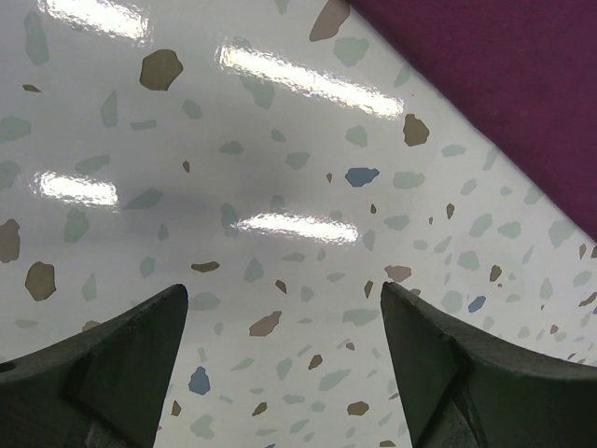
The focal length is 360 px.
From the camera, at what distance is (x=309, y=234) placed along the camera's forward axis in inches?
7.92

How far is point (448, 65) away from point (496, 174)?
0.079 metres

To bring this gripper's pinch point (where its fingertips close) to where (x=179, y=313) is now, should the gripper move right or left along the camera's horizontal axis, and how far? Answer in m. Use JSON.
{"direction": "left", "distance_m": 0.039}

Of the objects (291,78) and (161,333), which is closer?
(161,333)

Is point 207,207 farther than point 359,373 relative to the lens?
No

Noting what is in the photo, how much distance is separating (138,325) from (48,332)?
113 millimetres

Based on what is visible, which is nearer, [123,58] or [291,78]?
[123,58]

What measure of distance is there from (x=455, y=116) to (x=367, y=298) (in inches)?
4.70

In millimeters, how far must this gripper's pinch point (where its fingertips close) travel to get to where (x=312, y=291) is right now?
71

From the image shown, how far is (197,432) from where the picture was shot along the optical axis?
230mm

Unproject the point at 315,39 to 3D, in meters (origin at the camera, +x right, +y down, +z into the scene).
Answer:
(0.005, -0.085, 0.165)

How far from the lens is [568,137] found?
0.219 metres

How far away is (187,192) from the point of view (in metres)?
0.173

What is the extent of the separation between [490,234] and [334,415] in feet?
0.554

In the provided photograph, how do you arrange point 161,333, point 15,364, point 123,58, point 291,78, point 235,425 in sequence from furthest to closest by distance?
point 235,425 > point 291,78 > point 123,58 > point 161,333 > point 15,364

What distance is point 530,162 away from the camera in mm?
224

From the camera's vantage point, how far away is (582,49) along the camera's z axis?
19.0 cm

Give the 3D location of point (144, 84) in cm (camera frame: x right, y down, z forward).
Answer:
(-6.7, -6.0, 15.1)

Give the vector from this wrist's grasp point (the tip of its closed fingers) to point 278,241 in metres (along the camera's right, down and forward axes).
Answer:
(-0.006, -0.017, 0.049)

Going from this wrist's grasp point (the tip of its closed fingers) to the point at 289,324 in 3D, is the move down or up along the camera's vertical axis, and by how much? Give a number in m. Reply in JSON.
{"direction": "down", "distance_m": 0.034}

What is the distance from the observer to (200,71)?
0.155 metres

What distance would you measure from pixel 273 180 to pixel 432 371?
0.390 feet

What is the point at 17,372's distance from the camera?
2.62 inches

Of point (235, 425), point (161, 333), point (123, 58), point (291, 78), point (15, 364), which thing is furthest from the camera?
point (235, 425)

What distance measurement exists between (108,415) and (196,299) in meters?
0.111

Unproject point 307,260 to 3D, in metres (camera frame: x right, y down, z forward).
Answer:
(0.002, 0.019, 0.207)

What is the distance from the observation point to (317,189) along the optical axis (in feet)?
0.632
